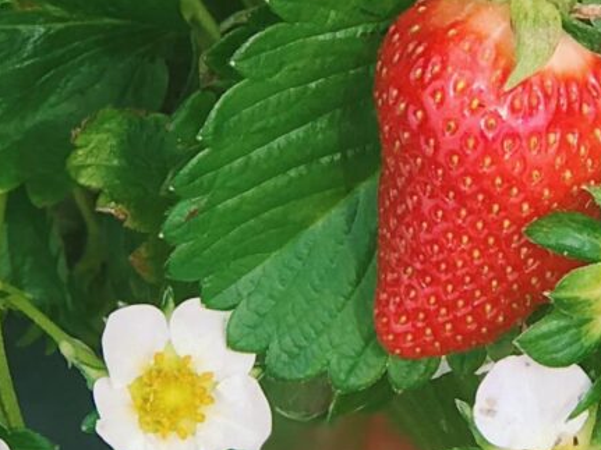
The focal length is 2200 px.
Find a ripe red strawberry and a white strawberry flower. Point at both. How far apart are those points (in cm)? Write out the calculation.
Ripe red strawberry: pixel (480, 169), depth ≈ 30.2 cm
White strawberry flower: pixel (177, 392), depth ≈ 33.1 cm
Difference in the image plane ≈ 5.5 cm
Depth difference = 33.1 - 30.2 = 2.9 cm
Total distance = √(difference in the image plane² + depth difference²) = √(5.5² + 2.9²) = 6.2 cm
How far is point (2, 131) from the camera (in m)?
0.360
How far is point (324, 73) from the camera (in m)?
0.324
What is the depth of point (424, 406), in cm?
36.4
